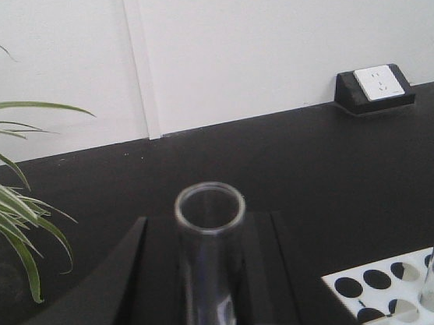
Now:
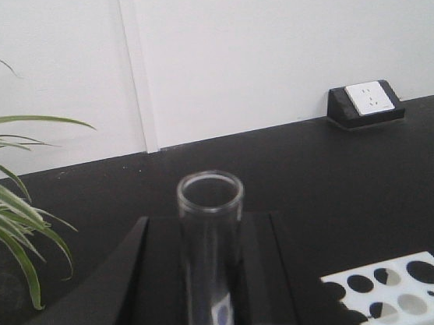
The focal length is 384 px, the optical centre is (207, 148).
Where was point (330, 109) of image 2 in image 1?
[338, 94]
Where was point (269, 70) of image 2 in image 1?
[275, 54]
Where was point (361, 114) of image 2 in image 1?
[370, 99]
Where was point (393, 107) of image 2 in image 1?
[403, 92]
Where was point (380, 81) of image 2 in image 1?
[390, 65]
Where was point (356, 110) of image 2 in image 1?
[365, 95]
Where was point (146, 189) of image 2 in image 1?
[149, 178]
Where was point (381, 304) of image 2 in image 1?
[399, 302]
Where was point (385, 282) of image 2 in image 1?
[402, 278]
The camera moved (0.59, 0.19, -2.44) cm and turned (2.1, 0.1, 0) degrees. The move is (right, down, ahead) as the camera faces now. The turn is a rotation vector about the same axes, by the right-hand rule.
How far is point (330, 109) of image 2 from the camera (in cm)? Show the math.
Same point in image 1: (338, 94)
Lens distortion: small
Without the rotation = (338, 94) rotated by (-2.1, -0.1, 0) degrees = (337, 108)
Disparity in x = 337 - 330 = 7 px, too small to triangulate
Estimated depth: about 92.2 cm
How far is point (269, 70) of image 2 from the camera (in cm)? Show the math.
Same point in image 1: (275, 54)
Lens distortion: small
Without the rotation = (275, 54) rotated by (-2.1, -0.1, 0) degrees = (274, 69)
Disparity in x = 274 - 269 = 5 px, too small to triangulate
Estimated depth: about 85.8 cm
